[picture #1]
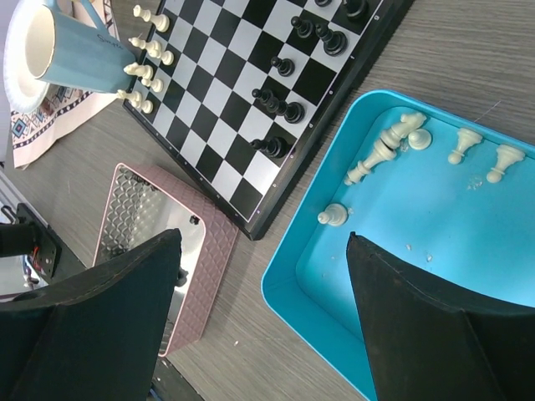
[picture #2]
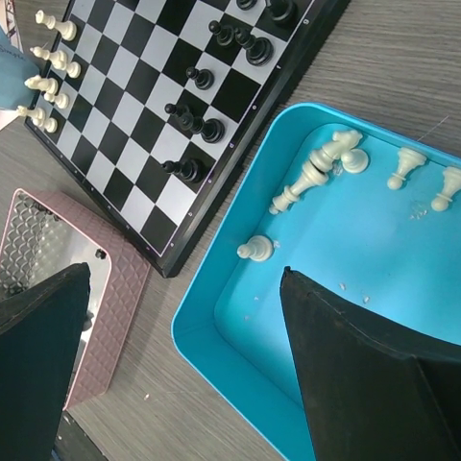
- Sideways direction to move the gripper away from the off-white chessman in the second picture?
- right
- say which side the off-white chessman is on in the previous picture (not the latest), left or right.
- left
